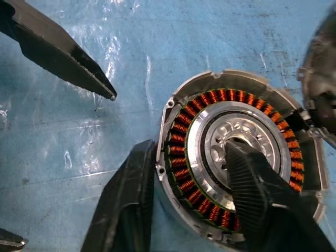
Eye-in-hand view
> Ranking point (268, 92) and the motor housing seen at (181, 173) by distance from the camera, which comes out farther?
point (268, 92)
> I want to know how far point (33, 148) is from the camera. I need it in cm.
11.3 centimetres
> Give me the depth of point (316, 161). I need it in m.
0.109 metres
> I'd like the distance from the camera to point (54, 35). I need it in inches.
3.7 inches
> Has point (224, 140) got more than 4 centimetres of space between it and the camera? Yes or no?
yes
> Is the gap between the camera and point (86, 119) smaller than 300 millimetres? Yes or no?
yes
